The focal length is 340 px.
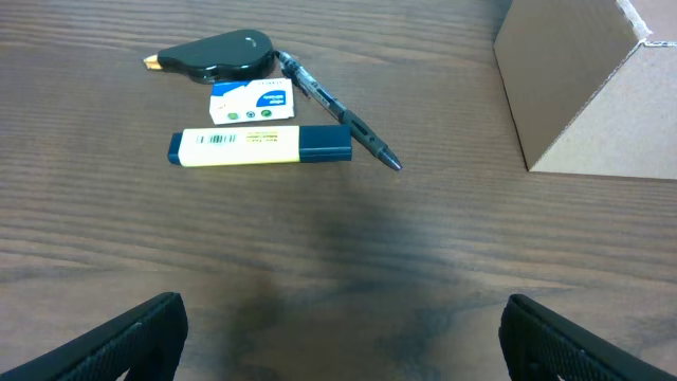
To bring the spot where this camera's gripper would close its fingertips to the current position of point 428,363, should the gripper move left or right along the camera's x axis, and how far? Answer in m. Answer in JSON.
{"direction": "right", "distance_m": 0.044}

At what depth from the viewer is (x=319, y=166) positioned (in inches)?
8.90

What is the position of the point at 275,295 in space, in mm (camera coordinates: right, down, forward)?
(-35, 56, 183)

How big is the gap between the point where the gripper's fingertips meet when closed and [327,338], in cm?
8.8

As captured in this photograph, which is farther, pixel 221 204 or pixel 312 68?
pixel 312 68

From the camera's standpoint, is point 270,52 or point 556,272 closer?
point 556,272

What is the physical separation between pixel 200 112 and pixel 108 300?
13.4 cm

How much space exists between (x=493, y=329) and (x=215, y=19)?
321mm

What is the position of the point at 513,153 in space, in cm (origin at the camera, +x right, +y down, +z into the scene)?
(11.9, -2.6, 23.7)

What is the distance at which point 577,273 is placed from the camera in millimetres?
194

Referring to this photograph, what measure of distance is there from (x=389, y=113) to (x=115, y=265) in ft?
0.65

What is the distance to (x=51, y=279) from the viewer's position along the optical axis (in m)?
0.18

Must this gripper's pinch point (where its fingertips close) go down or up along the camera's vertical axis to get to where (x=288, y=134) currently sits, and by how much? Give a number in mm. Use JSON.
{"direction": "up", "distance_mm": 69}

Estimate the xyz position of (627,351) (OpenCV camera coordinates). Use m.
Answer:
(0.146, 0.082, 0.174)

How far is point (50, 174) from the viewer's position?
0.714 feet

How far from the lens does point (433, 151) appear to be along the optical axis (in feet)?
0.77

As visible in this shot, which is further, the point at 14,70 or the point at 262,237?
the point at 14,70

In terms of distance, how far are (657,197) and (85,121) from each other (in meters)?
0.39

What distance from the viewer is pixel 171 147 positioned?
8.51 inches

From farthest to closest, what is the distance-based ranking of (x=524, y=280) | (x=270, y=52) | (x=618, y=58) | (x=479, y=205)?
(x=270, y=52) → (x=479, y=205) → (x=524, y=280) → (x=618, y=58)

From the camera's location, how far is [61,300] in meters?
0.18

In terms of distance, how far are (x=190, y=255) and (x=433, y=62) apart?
9.13 inches

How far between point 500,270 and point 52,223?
26.2 cm

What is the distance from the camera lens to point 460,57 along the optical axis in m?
0.29

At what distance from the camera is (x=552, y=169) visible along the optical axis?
22.5 cm

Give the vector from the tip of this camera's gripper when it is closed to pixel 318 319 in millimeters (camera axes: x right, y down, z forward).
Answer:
(-11, 33, 83)

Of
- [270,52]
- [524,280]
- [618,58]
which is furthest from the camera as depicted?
[270,52]
